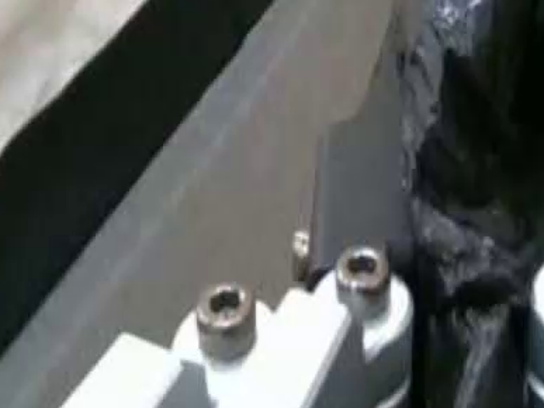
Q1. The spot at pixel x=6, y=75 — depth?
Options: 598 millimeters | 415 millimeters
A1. 415 millimeters

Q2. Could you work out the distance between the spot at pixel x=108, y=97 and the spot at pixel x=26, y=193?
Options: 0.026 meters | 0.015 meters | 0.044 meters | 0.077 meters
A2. 0.077 meters

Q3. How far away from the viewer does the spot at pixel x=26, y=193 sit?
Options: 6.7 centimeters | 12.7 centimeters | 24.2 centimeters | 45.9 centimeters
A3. 45.9 centimeters

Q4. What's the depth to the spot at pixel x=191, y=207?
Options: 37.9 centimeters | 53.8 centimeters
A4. 53.8 centimeters

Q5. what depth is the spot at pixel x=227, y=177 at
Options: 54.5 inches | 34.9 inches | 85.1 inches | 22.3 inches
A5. 22.3 inches

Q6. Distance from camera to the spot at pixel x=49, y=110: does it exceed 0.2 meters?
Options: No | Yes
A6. Yes

